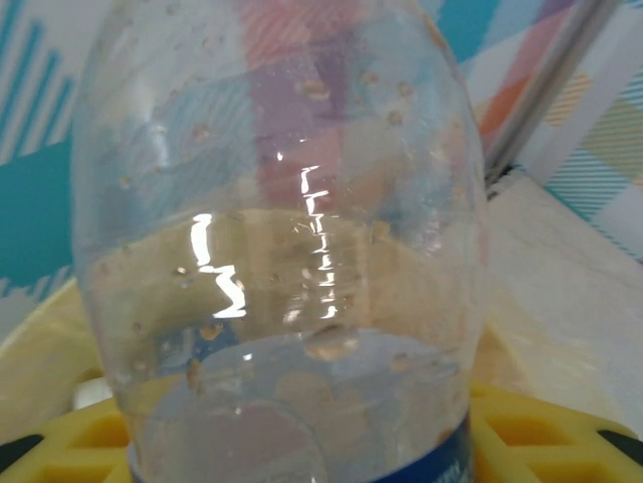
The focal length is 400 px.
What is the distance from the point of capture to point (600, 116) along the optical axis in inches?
20.90

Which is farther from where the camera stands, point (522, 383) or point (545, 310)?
point (545, 310)

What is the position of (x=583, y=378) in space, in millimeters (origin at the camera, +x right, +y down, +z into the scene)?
(327, 166, 477)

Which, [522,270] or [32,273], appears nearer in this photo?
[32,273]

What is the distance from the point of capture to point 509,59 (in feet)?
1.46

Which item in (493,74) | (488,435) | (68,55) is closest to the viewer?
(488,435)

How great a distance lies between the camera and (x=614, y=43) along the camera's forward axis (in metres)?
0.48

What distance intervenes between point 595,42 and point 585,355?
39.4 cm

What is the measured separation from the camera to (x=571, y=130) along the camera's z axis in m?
0.57

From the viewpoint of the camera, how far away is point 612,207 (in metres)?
0.58

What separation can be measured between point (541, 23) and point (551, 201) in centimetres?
29.0

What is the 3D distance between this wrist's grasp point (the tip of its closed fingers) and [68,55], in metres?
0.19

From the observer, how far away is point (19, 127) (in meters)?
0.18

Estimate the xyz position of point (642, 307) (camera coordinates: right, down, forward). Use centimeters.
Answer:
(44.3, 8.8, 53.0)

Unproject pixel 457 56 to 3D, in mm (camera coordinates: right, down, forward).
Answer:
(134, -175, 370)

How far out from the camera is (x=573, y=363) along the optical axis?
486mm

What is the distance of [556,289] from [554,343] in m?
0.08

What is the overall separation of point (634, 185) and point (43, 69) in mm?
671

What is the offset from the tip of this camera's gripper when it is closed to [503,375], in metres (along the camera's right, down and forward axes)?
(0.089, 0.029, 0.095)

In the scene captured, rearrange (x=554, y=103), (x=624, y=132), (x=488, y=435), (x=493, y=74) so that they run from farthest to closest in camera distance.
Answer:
(x=554, y=103) > (x=624, y=132) > (x=493, y=74) > (x=488, y=435)

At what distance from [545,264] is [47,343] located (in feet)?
1.93

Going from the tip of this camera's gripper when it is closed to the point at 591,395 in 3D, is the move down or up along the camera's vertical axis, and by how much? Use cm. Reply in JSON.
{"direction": "down", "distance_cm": 14.8}

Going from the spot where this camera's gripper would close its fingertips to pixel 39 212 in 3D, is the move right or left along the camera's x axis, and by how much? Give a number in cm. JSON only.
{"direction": "left", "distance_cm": 15.3}

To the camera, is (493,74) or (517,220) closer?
(493,74)

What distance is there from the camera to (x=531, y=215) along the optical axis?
0.60 metres

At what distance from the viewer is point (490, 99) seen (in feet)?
1.62

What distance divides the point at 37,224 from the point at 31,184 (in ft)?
0.09
